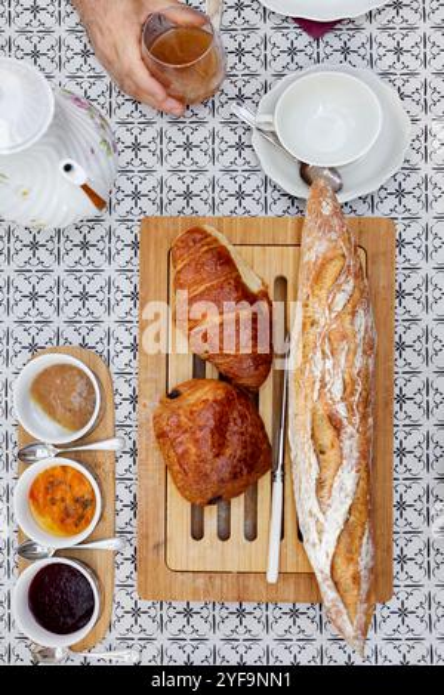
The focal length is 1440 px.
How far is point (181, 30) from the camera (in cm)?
136.6
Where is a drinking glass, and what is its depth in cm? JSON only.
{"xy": [184, 53], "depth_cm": 136.6}
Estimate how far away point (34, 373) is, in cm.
142.1
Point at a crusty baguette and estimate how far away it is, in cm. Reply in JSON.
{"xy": [333, 414], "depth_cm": 136.5}
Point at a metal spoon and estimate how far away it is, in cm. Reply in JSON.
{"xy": [274, 139], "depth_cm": 142.1}
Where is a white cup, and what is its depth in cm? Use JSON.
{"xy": [326, 119], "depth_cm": 141.0}
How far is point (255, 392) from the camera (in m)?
1.436
